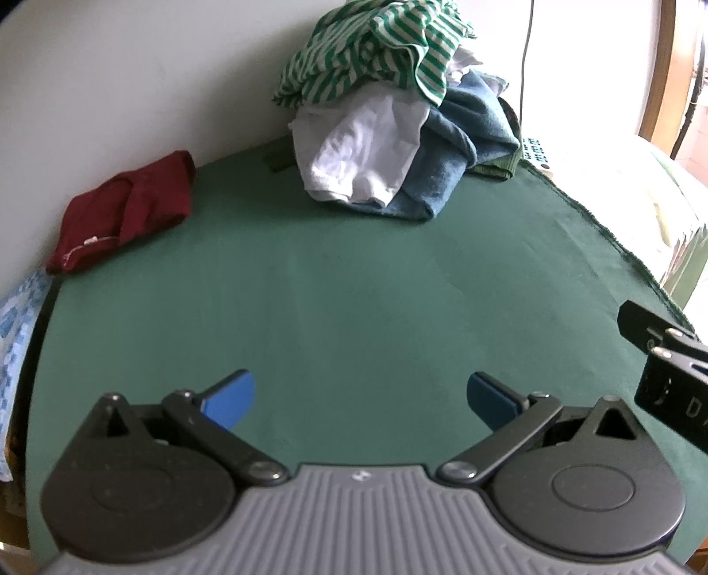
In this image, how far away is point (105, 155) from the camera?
42.2cm

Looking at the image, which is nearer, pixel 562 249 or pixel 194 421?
pixel 194 421

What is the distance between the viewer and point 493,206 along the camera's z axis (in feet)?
1.166

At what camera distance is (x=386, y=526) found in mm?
46

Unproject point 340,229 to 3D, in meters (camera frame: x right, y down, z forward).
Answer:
(-0.028, -0.073, 0.353)

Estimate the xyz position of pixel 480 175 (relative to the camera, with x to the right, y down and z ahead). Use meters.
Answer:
(0.151, -0.159, 0.396)

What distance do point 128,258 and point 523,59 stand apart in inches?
33.84

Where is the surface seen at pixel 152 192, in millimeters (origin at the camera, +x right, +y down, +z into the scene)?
(-300, -147, 376)

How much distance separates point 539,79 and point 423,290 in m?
0.702

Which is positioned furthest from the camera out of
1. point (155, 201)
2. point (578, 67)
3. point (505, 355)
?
point (578, 67)

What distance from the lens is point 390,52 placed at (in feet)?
1.032

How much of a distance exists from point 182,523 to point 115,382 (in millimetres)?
306

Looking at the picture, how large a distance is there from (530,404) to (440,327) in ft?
0.560

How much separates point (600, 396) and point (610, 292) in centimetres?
11.8

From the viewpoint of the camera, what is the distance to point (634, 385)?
0.203 meters

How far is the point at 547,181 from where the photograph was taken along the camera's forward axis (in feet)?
1.250

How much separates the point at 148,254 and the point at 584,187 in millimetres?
807

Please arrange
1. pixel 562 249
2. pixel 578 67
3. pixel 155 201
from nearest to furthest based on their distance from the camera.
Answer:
pixel 562 249
pixel 155 201
pixel 578 67

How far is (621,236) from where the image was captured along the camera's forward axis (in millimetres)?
476

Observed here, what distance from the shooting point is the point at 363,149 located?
1.216ft

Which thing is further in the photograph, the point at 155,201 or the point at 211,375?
the point at 155,201

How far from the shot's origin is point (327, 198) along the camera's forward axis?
370mm
